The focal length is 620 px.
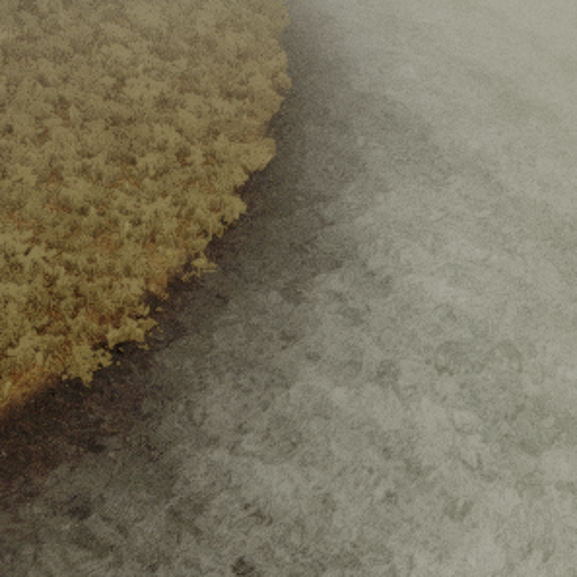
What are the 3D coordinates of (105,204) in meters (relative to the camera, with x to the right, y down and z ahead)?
(-3.05, -1.53, 11.62)

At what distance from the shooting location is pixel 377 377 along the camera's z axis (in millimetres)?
10684

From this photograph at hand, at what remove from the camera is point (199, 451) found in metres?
9.36

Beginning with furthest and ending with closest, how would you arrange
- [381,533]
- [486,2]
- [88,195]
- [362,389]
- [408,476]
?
[486,2] → [88,195] → [362,389] → [408,476] → [381,533]

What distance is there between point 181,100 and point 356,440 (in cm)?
811

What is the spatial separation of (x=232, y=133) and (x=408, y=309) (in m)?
5.31

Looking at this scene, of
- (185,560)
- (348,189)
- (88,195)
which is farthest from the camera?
(348,189)

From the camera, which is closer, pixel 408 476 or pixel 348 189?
pixel 408 476

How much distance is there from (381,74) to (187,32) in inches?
212

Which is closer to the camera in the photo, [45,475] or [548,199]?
[45,475]

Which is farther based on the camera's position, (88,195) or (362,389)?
(88,195)

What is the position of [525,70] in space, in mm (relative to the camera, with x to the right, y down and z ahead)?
(8285, -7655, 19999)

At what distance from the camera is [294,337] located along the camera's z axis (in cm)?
1084

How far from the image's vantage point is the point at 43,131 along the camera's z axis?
12.7 meters

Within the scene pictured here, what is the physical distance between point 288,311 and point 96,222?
11.6 feet

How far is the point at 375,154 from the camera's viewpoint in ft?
48.0

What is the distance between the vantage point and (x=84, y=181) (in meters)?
11.5

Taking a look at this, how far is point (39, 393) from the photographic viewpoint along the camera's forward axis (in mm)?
9439

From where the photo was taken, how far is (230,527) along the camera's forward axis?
348 inches

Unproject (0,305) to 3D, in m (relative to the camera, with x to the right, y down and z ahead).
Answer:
(-3.79, 0.14, 9.67)

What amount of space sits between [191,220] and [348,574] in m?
6.46

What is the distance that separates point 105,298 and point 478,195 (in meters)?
8.80

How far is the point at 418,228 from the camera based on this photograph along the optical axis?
1329 centimetres
